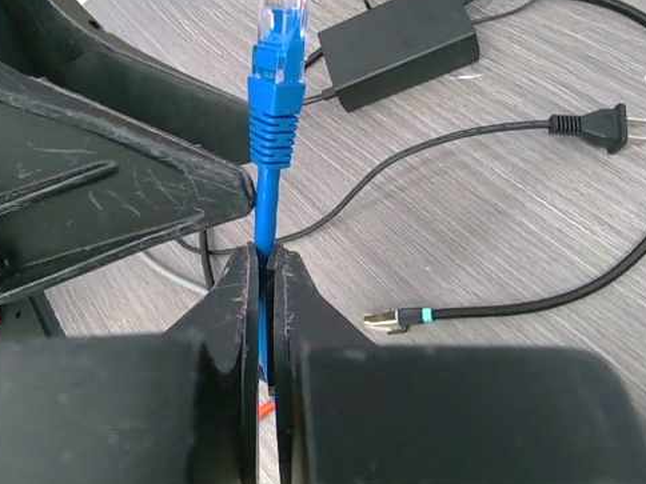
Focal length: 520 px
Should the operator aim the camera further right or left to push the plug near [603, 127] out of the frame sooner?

Left

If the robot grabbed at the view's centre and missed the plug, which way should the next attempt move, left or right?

Right

